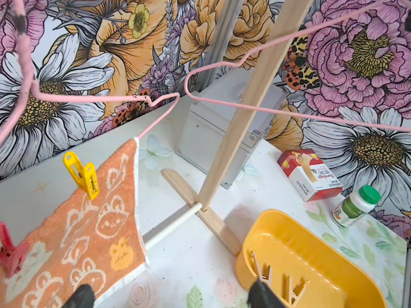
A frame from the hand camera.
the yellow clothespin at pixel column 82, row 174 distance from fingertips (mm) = 162
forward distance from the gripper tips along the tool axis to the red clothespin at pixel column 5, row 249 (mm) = 74
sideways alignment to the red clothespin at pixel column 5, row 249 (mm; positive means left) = +121
